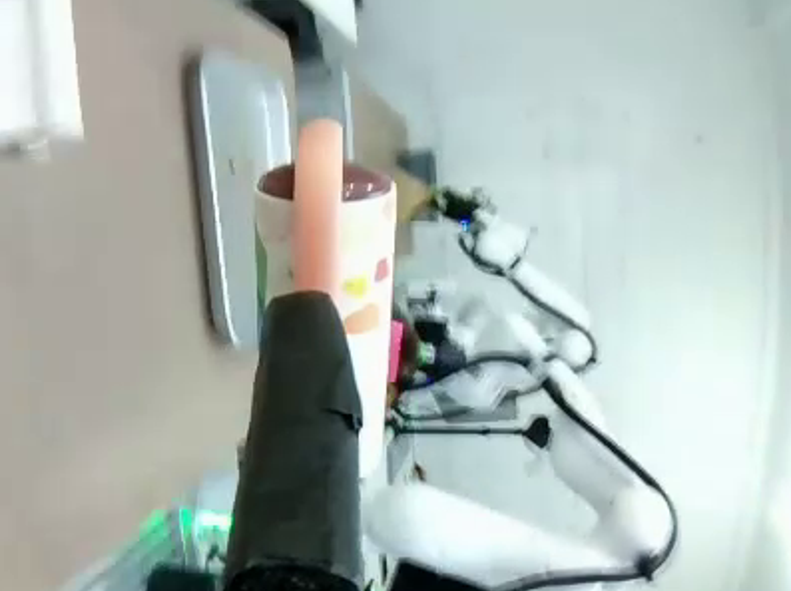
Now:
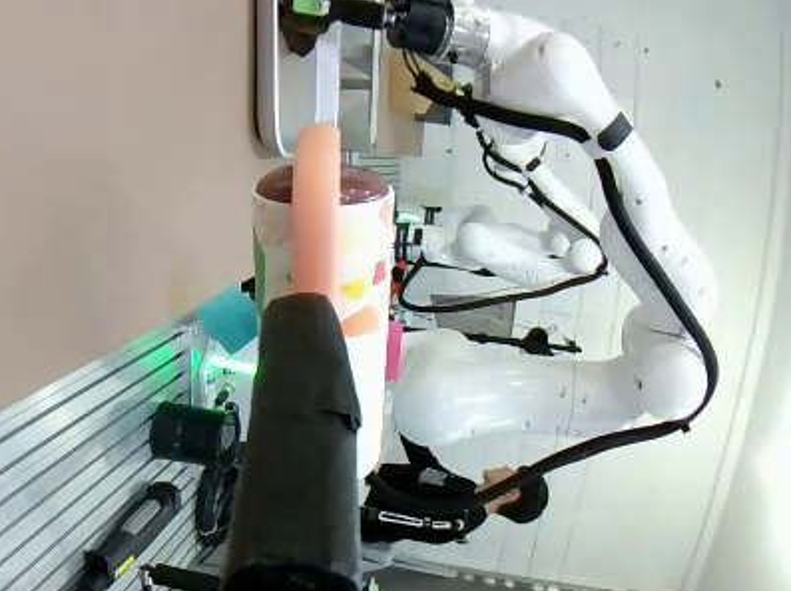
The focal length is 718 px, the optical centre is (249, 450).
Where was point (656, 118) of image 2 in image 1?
[640, 189]
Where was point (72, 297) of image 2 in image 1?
[42, 539]
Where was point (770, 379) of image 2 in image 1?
[779, 425]
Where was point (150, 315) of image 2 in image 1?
[119, 527]
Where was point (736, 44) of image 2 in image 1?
[712, 93]
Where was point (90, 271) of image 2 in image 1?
[56, 512]
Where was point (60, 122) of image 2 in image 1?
[11, 397]
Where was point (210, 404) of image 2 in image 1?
[202, 561]
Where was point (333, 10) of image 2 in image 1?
hidden
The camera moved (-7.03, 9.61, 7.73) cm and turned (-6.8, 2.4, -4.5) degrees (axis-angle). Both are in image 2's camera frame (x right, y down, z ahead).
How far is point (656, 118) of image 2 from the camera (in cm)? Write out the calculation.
Same point in image 1: (640, 189)
Lens distortion: too large to triangulate
Depth by eye ≈ 311.8 cm
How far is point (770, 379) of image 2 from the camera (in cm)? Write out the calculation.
Same point in image 1: (779, 425)
Lens distortion: too large to triangulate
Depth by eye ≈ 317.0 cm
